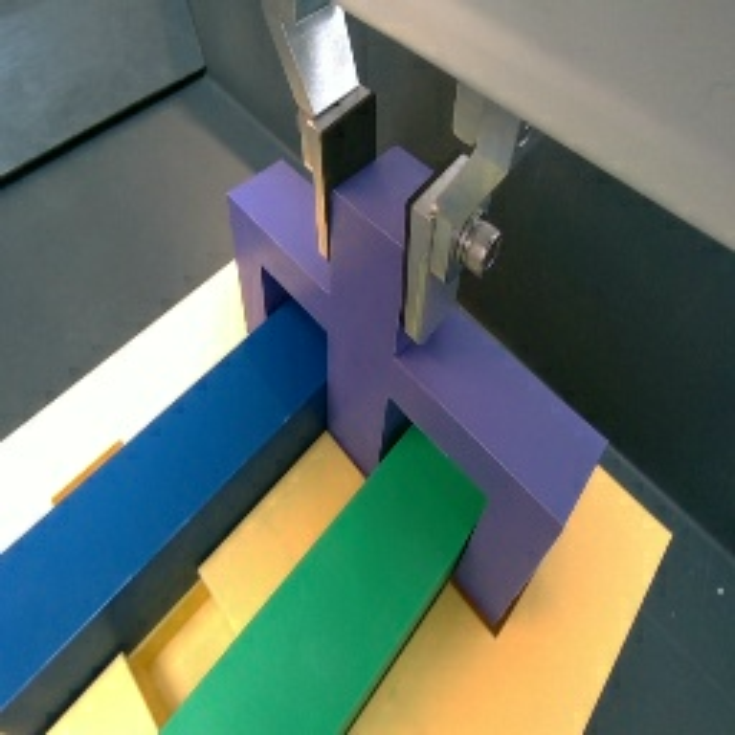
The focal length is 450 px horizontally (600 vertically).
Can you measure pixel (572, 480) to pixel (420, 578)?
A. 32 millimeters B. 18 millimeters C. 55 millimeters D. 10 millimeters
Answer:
C.
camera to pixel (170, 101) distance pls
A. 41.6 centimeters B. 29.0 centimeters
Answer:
A.
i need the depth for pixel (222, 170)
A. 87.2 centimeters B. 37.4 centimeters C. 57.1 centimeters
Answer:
B.
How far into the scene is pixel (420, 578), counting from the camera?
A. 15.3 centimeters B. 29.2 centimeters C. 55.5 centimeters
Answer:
A.
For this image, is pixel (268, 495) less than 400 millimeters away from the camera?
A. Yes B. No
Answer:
A.
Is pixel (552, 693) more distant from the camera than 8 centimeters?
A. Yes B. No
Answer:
A.
